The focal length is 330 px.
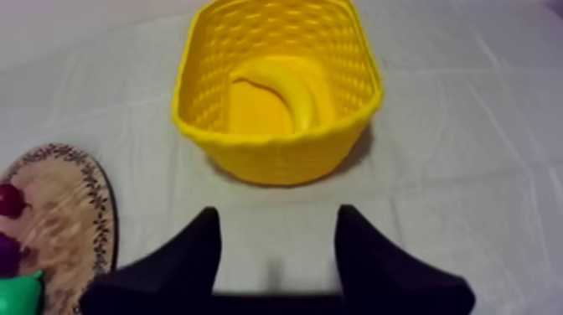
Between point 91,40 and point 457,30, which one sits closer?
point 457,30

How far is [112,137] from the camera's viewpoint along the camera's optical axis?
15.13 inches

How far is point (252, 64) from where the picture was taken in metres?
0.416

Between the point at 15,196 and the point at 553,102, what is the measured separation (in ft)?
2.603

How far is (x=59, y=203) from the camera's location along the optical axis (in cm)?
33.9

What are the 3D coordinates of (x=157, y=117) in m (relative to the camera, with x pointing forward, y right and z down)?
(0.395, -0.173, -0.053)

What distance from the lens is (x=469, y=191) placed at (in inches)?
12.57

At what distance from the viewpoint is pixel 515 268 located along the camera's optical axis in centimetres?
27.0

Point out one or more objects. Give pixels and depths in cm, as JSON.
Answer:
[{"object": "banana", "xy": [289, 87], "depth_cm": 38.6}, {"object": "yellow basket", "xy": [276, 163], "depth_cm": 27.5}]

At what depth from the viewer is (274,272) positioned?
0.961 ft

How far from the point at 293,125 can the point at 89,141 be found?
281 millimetres

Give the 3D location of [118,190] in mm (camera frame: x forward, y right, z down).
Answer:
(346, -204, 38)

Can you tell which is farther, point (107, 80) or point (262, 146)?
point (107, 80)

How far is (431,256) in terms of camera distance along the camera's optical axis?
0.946 ft

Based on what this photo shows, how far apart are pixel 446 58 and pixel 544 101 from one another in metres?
0.171

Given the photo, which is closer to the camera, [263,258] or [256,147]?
[256,147]

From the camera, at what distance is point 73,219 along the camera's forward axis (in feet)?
1.071

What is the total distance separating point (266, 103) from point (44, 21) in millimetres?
667
